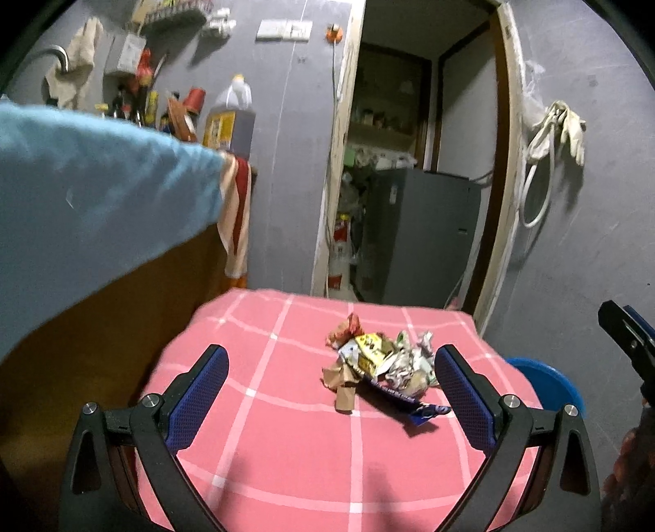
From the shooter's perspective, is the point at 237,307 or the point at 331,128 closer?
the point at 237,307

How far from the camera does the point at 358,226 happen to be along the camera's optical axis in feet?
5.63

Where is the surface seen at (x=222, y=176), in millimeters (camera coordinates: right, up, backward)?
(-184, 170, -379)

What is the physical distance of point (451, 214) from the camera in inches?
45.13

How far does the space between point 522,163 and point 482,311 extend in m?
0.66

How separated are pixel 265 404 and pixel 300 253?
0.59 m

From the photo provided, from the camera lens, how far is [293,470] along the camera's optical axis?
15.5cm

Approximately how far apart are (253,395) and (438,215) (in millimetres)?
1179

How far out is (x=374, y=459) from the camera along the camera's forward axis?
0.563 feet

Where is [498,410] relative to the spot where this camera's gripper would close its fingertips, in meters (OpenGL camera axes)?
(0.055, -0.009, 0.072)

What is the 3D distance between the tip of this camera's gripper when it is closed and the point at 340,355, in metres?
0.16

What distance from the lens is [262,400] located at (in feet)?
0.72

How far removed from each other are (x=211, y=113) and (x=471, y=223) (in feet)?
4.21

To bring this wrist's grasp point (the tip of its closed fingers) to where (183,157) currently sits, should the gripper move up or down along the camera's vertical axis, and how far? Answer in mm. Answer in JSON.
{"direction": "up", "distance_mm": 169}

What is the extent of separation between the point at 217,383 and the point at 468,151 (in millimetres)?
1701

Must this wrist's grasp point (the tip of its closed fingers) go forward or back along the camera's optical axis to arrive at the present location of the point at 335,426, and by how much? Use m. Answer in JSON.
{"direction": "forward", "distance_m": 0.073}

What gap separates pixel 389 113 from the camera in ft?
5.67

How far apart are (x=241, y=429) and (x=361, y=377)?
0.13 metres

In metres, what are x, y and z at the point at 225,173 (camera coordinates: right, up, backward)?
(-0.186, 0.183, -0.397)

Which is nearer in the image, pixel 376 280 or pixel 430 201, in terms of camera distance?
pixel 430 201

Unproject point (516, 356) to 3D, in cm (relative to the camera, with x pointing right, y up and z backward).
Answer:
(78.7, -33.7, -79.8)

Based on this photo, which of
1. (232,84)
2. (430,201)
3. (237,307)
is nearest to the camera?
(237,307)

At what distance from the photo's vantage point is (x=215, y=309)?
1.150ft

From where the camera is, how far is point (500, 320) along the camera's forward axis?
0.93 m

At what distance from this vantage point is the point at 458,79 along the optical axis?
4.010ft

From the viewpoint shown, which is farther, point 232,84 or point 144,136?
point 232,84

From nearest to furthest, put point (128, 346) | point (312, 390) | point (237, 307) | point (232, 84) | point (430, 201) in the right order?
point (128, 346) < point (312, 390) < point (237, 307) < point (232, 84) < point (430, 201)
